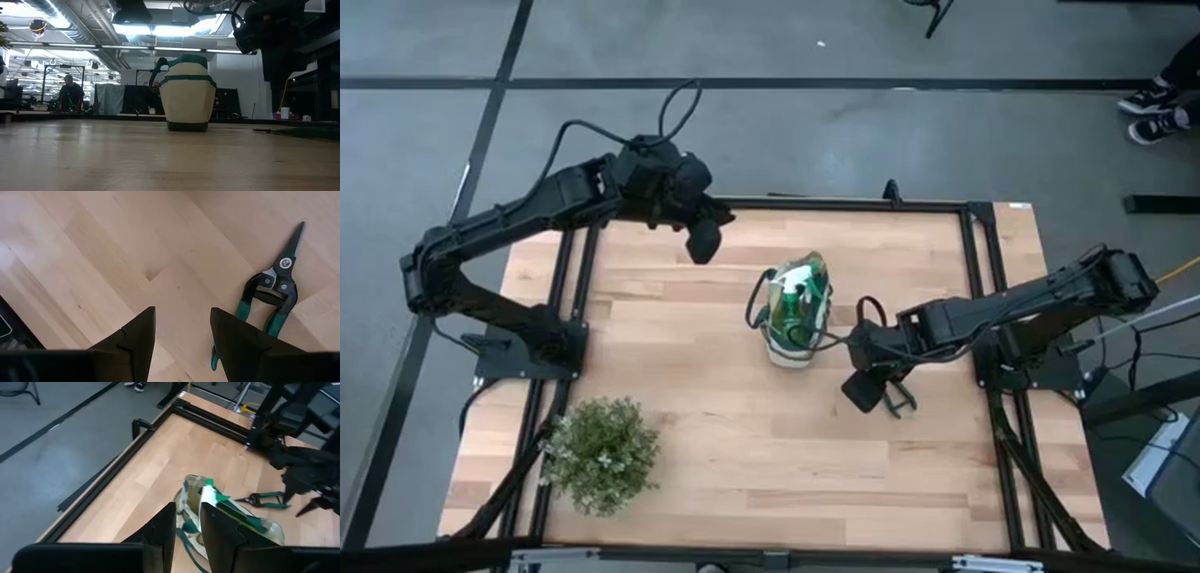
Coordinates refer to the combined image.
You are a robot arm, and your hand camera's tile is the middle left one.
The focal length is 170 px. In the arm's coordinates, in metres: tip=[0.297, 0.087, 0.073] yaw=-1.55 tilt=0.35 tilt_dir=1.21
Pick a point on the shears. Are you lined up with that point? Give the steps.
Shears: at (271, 299)
Spot straight below the gripper: (203, 286)
Offset right in the picture ≈ 0.065 m
Offset up in the picture ≈ -0.006 m
Picture right, in the arm's axes = (cos(yaw), sin(yaw)) = (cos(-1.55), sin(-1.55)) = (0.021, -1.000)
Picture up, in the arm's axes = (-sin(yaw), cos(yaw)) = (1.000, 0.021)
Move = offset right × picture right + offset up × picture up = 0.065 × (0.021, -1.000) + (-0.006) × (1.000, 0.021) = (-0.005, -0.065) m
Target = tip + move = (0.297, 0.087) + (-0.005, -0.065) = (0.292, 0.022) m
Length of the move = √((-0.005)² + (-0.065)²) = 0.065 m
Lined up (within 0.02 m)? 0.065 ≥ 0.02, so no
